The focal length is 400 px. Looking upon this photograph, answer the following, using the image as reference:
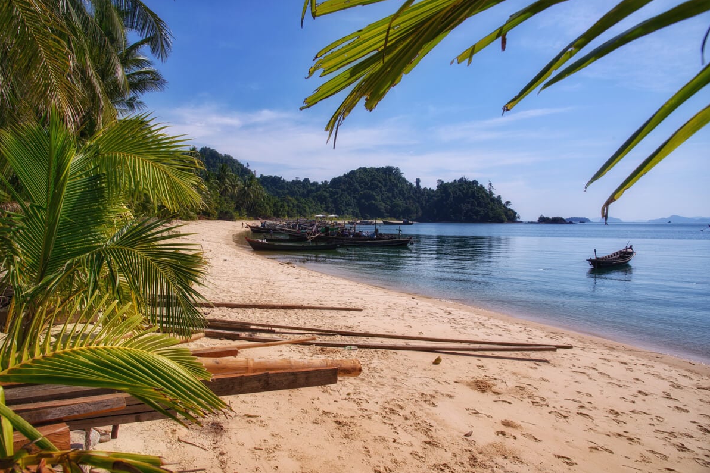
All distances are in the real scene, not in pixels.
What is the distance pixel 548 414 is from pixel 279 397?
10.5 ft

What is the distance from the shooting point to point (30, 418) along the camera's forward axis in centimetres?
216

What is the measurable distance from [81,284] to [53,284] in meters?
0.53

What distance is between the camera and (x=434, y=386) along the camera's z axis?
5.20 metres

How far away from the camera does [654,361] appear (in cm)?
795

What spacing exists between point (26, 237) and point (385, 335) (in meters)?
5.51

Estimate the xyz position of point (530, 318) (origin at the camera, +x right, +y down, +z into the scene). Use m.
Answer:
(5.51, 2.57, 12.43)

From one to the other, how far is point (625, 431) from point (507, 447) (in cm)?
176

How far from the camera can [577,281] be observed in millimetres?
20614

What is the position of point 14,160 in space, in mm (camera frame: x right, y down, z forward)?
(-2504, -560, 2904)

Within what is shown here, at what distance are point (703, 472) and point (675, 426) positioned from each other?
3.57ft

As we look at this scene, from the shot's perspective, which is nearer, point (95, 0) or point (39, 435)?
point (39, 435)

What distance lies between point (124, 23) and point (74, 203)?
12.1 metres

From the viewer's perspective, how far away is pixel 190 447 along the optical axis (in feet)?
11.0

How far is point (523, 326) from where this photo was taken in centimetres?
1003

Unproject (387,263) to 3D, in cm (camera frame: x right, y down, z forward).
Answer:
(220, 182, 2682)

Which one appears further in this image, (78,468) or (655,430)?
(655,430)

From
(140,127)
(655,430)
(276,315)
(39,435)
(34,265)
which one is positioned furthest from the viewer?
(276,315)

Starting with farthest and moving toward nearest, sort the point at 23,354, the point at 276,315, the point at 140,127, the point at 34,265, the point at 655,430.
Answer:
the point at 276,315
the point at 655,430
the point at 140,127
the point at 34,265
the point at 23,354

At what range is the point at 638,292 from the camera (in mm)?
18070

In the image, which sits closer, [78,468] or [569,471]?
[78,468]

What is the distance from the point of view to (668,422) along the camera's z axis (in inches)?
196

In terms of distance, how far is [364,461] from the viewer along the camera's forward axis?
347 centimetres
